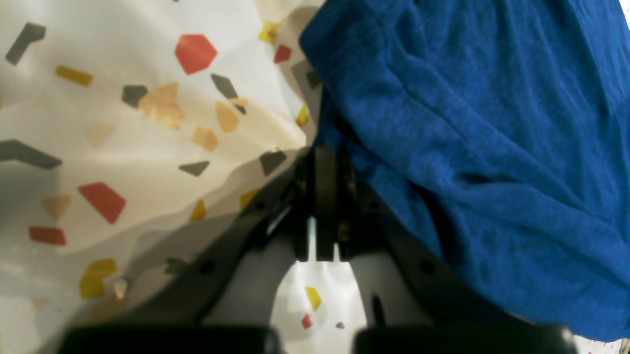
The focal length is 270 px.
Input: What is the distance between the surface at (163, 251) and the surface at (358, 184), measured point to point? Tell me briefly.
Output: Looks like 2.9 in.
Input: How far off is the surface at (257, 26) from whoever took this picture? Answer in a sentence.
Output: That's 3.9 in.
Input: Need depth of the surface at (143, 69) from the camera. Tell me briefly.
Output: Approximately 3.4 in.
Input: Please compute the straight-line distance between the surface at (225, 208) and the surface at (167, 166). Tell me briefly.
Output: Around 1.0 in.
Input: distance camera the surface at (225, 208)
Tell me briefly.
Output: Somewhere near 4.0 in.
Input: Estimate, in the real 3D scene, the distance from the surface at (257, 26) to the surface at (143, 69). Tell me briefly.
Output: Close to 1.7 in.
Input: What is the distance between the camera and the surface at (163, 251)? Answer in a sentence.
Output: That's 3.7 in.
